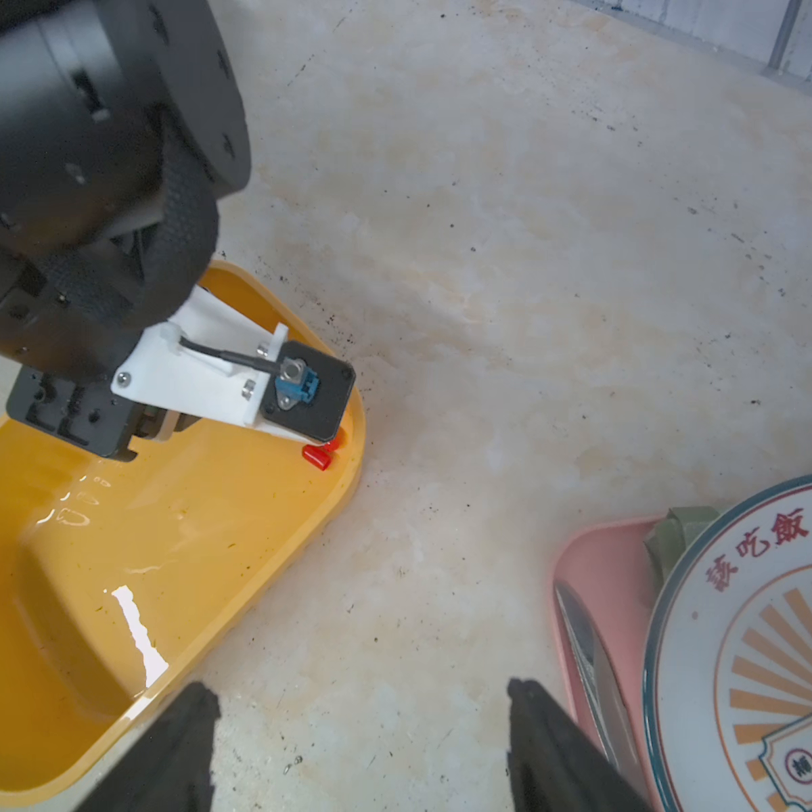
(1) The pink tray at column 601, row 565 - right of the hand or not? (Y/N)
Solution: Y
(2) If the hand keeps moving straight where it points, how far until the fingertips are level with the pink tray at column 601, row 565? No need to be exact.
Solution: 122 mm
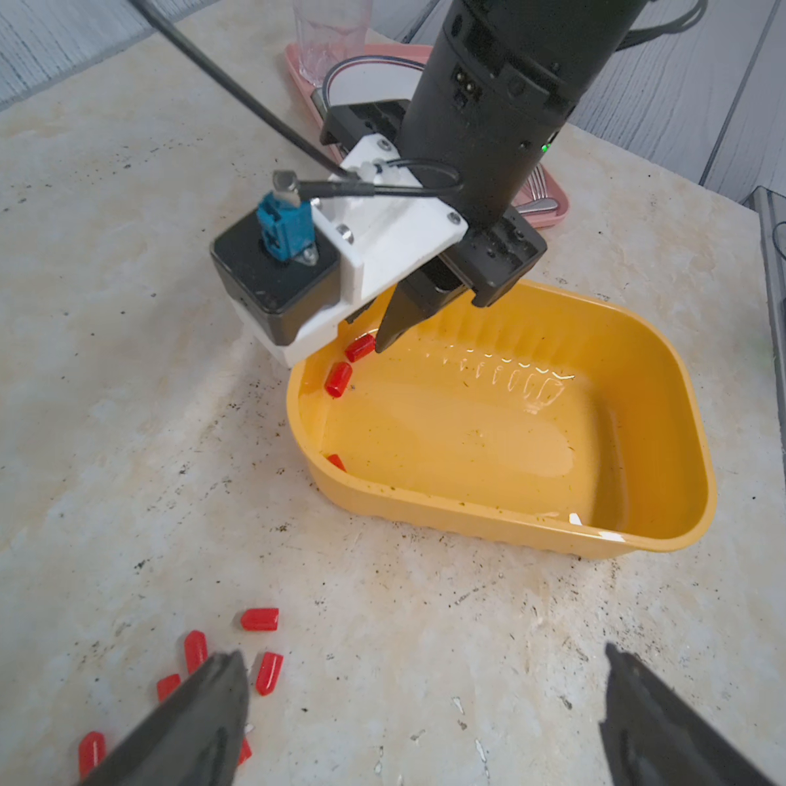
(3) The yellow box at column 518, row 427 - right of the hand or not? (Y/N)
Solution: Y
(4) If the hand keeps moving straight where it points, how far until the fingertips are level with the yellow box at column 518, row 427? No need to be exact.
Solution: 213 mm
